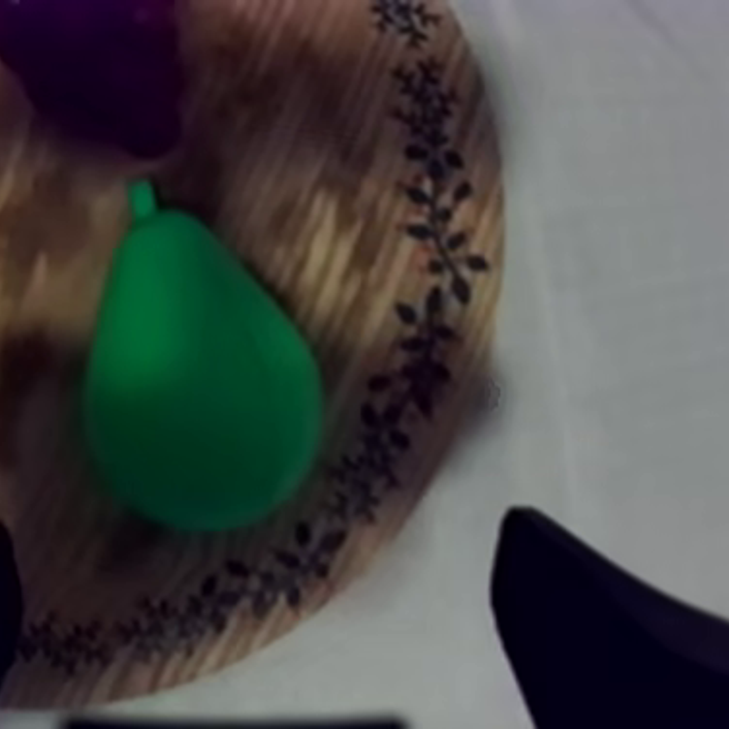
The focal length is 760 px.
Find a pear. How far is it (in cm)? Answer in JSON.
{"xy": [196, 375], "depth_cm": 17.1}
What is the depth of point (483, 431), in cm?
24.3
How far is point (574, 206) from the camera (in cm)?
24.1
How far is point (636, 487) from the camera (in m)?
0.258
